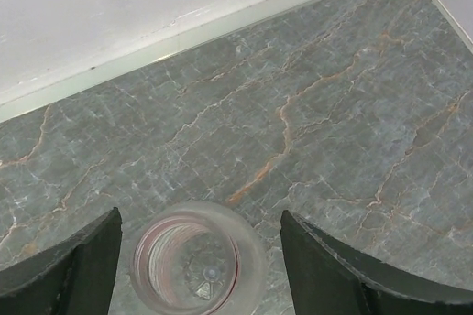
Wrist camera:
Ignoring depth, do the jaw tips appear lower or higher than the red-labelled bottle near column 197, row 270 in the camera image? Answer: Higher.
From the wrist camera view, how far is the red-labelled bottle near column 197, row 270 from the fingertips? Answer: 17.8 centimetres.
